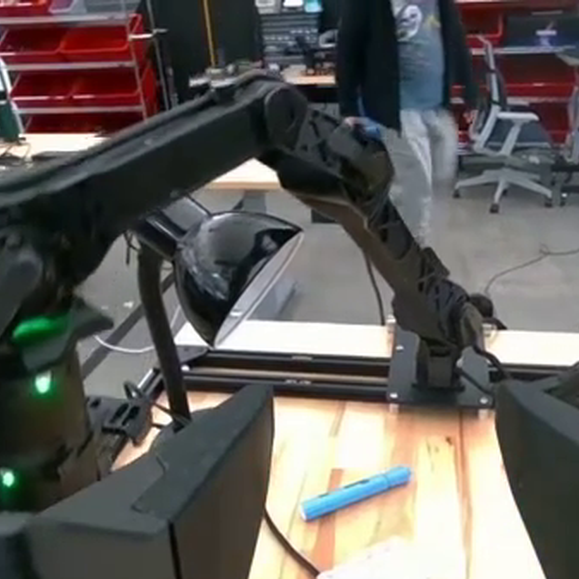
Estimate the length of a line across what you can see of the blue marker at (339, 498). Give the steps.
Real size ~ 12.0 cm
Opposite edges: (301, 513), (410, 471)
Apparent size = sqrt((410 - 301)**2 + (513 - 471)**2) = 117 px
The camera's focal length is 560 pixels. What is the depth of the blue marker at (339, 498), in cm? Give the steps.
Distance = focal length * real size / apparent size = 560 * 12.0 / 117 = 57.4 cm
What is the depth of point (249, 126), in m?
0.342
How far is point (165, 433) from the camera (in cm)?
62.6
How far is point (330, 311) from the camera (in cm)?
262.4
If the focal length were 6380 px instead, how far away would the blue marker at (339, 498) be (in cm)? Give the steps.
Distance = focal length * real size / apparent size = 6380 * 12.0 / 117 = 654.4 cm
